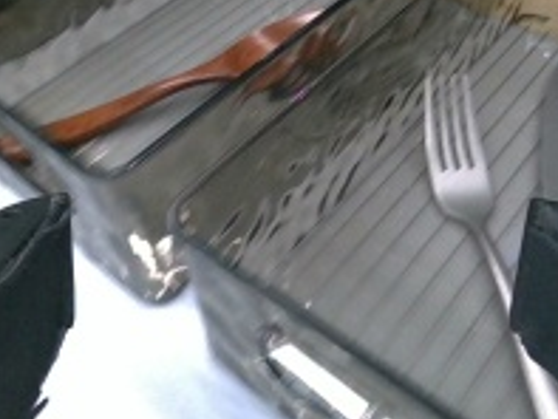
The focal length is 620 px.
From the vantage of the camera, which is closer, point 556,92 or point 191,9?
point 556,92

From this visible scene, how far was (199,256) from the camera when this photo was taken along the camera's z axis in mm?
159

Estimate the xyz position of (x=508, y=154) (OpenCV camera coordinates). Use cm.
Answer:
(9.9, -2.4, 27.4)

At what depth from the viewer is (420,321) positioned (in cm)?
22.6

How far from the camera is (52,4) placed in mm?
309

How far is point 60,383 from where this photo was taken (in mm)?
215

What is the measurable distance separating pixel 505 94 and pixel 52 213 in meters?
0.261

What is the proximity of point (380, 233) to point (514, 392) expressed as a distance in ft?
0.242

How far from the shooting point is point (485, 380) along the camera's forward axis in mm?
212

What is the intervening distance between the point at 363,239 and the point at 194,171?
80 millimetres

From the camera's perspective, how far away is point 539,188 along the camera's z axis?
26.1cm

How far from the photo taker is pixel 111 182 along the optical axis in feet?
0.579

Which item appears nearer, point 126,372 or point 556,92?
point 126,372

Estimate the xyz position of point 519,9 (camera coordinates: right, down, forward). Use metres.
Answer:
(0.125, -0.105, 0.328)

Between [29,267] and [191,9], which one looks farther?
[191,9]

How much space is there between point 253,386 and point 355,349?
0.251 feet

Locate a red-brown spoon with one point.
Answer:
[242,55]

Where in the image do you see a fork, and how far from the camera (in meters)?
(465, 196), 0.257 meters

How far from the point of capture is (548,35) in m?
0.326
